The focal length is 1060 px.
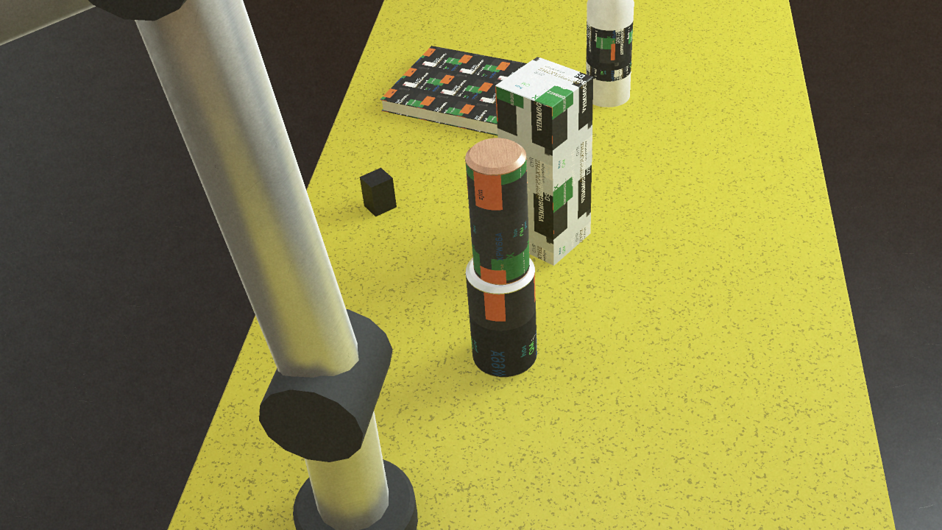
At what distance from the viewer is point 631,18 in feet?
4.451

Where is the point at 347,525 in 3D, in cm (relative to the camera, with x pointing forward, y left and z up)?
(88.6, 10.3, -21.9)

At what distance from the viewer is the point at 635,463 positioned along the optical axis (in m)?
0.971

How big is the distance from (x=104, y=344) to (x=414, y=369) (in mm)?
1421

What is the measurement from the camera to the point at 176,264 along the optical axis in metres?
2.480

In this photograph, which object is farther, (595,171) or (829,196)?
(829,196)

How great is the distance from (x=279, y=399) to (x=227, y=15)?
0.963 ft

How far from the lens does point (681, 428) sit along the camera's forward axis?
39.34 inches

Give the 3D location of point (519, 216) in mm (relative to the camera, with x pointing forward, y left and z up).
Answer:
(936, -43, 43)

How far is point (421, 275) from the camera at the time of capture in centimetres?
118.7

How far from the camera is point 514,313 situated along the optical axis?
100.1 centimetres

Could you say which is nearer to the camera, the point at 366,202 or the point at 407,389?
the point at 407,389

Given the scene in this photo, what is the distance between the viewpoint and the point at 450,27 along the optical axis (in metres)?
1.621

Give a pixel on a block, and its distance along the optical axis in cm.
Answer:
[378,191], 125.5 cm

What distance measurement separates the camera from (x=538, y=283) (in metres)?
1.165

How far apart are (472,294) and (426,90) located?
52.7cm

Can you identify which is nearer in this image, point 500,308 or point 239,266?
point 239,266

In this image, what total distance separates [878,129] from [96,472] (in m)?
2.042
